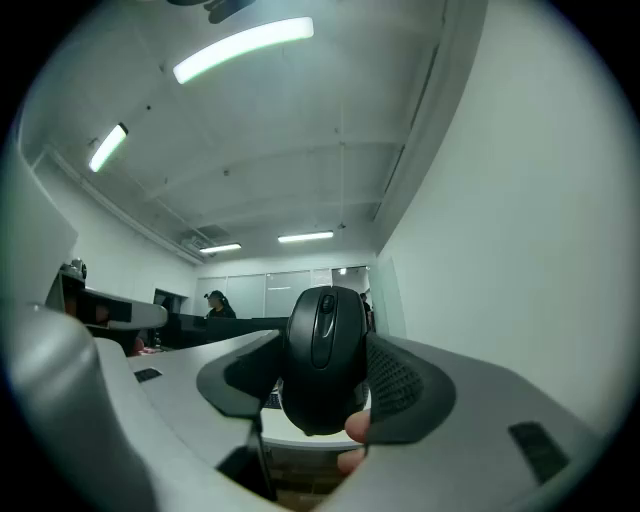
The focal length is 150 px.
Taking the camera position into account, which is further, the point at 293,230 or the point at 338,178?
the point at 293,230

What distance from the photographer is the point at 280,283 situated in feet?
13.71

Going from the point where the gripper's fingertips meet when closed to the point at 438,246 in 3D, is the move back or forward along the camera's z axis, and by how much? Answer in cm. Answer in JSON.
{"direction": "forward", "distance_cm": 146.6}

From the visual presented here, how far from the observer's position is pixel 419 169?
83.97 inches

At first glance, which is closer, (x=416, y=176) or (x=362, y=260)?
(x=416, y=176)

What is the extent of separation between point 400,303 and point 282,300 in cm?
293.5

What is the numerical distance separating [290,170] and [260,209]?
1.32 m

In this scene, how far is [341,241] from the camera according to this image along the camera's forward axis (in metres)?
4.56

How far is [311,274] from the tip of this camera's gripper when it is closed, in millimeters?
4136

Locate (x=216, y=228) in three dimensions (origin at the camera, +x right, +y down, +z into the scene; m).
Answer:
(-3.478, -0.961, 4.334)

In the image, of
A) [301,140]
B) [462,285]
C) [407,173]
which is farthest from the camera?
[407,173]

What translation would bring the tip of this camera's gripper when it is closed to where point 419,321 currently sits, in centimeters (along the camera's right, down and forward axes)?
(151.4, 94.0, 191.8)

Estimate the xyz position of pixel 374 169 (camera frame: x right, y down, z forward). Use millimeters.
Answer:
(1151, -1963, 2993)

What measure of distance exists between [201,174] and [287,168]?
5.836ft

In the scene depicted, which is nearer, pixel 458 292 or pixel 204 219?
pixel 458 292

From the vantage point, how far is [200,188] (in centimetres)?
285.6

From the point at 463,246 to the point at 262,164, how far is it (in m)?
3.48

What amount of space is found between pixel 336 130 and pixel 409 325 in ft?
11.43

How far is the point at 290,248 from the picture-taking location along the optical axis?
4.55 metres

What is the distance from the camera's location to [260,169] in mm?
2759

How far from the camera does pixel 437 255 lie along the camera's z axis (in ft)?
5.28

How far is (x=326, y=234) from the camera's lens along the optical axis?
352.5 centimetres

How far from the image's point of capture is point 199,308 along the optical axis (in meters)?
4.04

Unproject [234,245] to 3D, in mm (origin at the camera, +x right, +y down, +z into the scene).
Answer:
(-2310, -322, 3642)

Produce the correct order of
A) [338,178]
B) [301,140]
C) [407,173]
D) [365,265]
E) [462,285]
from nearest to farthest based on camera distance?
[462,285] < [301,140] < [407,173] < [338,178] < [365,265]

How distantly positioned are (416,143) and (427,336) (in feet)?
10.25

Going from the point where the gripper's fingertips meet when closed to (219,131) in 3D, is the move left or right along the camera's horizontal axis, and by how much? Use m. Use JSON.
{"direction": "left", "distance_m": 1.723}
